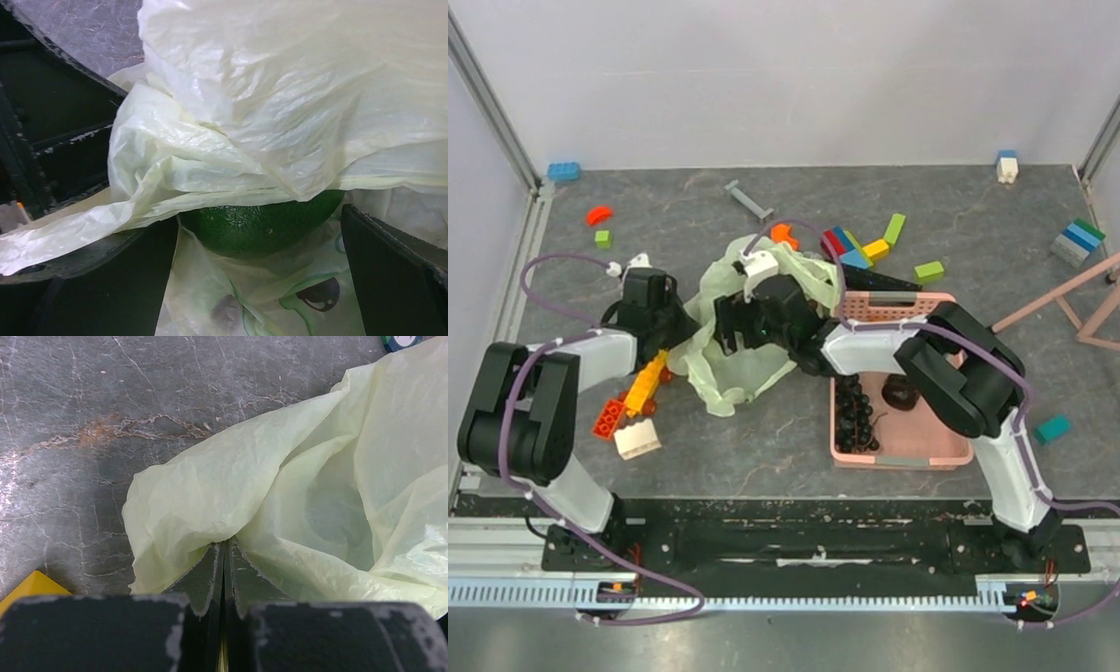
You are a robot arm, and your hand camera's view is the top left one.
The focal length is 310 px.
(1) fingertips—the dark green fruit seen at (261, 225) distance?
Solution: Around 1.0 in, I'd say.
